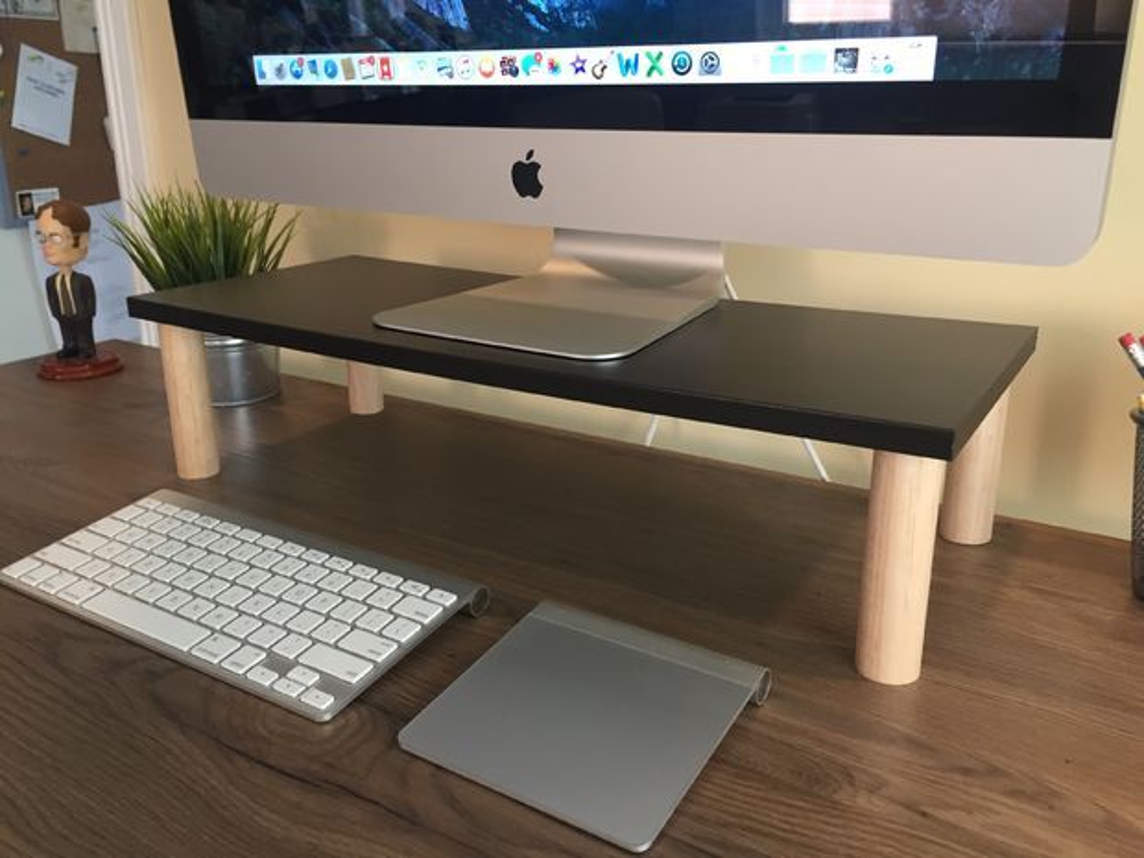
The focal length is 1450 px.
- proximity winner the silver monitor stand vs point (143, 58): silver monitor stand
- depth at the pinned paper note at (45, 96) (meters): 1.97
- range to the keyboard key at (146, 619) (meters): 0.93
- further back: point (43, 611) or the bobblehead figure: bobblehead figure
